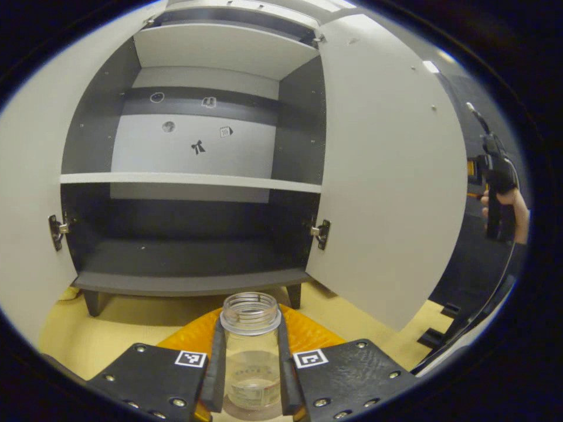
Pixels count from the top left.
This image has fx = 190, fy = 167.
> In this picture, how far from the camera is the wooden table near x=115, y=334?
It's 176 mm away.
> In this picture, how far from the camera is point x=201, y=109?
It's 442 mm away.
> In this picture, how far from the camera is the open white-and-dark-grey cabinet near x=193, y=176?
It's 235 mm away.
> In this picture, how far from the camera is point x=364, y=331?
It's 355 mm away.
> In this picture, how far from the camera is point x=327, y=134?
It's 352 mm away.
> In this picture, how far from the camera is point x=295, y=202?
It's 456 mm away.
